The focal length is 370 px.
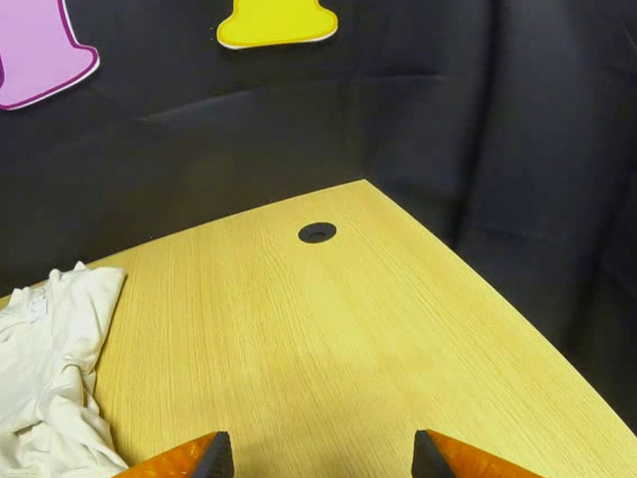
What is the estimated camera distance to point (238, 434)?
0.253 meters

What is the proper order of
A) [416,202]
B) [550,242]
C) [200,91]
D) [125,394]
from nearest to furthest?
[125,394], [200,91], [550,242], [416,202]

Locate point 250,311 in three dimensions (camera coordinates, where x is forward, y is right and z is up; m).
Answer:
(0.389, -0.075, -0.091)

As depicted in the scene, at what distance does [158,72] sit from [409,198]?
1.560 feet

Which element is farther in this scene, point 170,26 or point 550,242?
point 550,242

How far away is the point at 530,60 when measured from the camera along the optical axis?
0.414 metres

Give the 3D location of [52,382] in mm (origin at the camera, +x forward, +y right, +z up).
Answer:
(262, -268, -153)

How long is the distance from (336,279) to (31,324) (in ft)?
1.517

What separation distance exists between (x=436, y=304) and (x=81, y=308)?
17.04 inches

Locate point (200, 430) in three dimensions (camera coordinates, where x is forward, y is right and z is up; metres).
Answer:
(0.260, -0.103, -0.184)

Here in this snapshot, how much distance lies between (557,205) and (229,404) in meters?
0.554

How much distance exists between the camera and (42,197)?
42.9 cm

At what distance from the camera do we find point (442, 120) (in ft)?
1.841

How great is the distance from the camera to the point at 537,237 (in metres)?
0.530

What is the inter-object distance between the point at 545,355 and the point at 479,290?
0.114m

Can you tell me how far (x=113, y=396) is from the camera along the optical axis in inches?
11.79

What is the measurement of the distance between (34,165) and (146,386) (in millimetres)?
384

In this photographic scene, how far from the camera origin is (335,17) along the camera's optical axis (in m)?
0.427

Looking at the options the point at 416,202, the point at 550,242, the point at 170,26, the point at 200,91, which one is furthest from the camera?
the point at 416,202

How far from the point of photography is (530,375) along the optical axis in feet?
0.847

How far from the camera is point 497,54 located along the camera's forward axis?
456 millimetres

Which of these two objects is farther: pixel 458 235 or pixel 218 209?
pixel 458 235
